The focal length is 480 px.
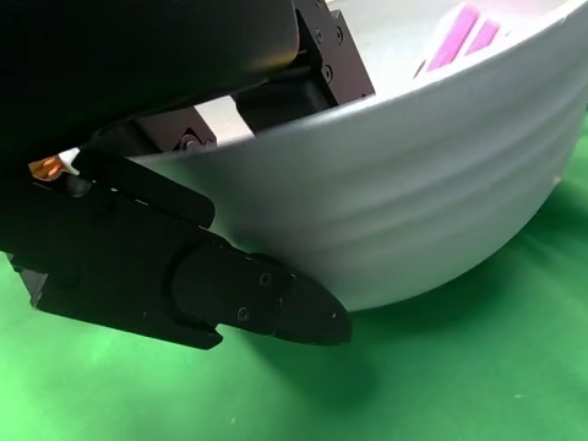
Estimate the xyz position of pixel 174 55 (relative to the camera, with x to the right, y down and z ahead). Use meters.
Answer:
(-0.021, -0.029, 0.084)

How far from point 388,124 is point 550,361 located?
9.1 centimetres

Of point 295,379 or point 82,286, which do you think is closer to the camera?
point 82,286

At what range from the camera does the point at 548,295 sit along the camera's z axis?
16.1 cm

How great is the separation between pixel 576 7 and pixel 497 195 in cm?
5.0

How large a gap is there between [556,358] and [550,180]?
53 millimetres

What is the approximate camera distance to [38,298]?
9.8cm

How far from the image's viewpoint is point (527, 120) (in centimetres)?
11.7

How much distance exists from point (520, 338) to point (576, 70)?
0.083m

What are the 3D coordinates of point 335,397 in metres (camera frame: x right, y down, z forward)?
(0.014, 0.058, 0.160)

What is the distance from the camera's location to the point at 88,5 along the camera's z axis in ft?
0.244

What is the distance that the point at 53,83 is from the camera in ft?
0.240

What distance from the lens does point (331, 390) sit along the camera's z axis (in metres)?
0.163

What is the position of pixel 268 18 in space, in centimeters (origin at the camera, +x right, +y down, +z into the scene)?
(-0.5, -4.2, 9.8)

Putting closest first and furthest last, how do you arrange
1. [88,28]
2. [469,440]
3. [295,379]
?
[88,28]
[469,440]
[295,379]

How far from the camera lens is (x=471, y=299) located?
0.174m

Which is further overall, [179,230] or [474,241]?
[474,241]

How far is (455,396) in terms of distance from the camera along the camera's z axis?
0.145 m

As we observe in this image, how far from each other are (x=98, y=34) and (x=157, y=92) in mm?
13

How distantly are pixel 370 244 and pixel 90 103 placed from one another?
0.257 feet

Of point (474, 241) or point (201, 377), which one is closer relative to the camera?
point (474, 241)

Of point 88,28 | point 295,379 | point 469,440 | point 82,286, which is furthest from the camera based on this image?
point 295,379

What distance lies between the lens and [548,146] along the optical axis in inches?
5.10
